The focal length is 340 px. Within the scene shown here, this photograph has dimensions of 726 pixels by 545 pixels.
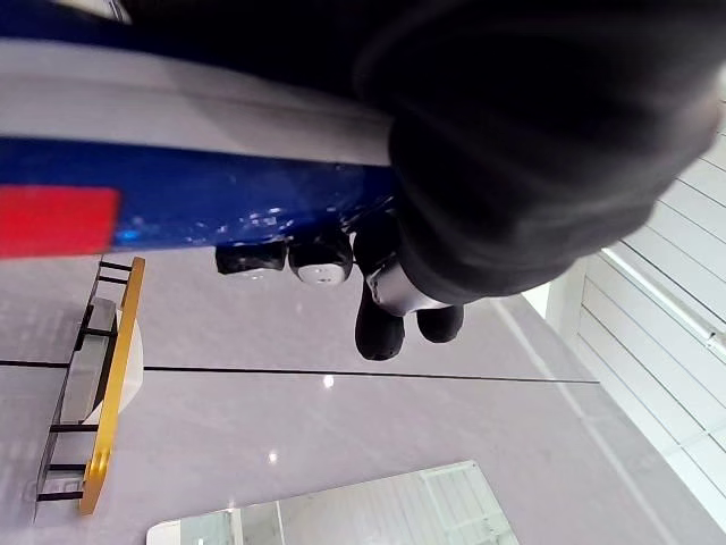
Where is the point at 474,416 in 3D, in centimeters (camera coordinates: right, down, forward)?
(22.1, 28.1, 73.6)

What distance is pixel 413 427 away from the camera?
0.626 meters

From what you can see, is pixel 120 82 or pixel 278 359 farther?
pixel 278 359

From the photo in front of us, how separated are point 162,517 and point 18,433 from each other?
0.561ft

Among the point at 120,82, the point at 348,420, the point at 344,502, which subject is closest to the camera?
the point at 120,82

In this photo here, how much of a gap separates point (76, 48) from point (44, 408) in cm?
49.4

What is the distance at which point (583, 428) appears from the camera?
0.927 meters

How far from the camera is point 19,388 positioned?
1.238ft

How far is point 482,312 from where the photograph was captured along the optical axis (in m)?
1.082

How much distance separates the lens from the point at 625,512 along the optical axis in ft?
2.519

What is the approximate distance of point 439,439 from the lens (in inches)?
25.07

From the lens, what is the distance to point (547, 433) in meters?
0.826

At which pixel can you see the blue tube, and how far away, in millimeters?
(194, 193), 67 millimeters

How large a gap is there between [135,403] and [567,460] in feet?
2.850

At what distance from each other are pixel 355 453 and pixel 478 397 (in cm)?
37.0

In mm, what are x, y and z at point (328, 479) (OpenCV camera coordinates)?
(-60, 273, 484)

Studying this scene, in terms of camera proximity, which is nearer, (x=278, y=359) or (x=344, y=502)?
(x=344, y=502)

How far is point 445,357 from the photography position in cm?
82.3
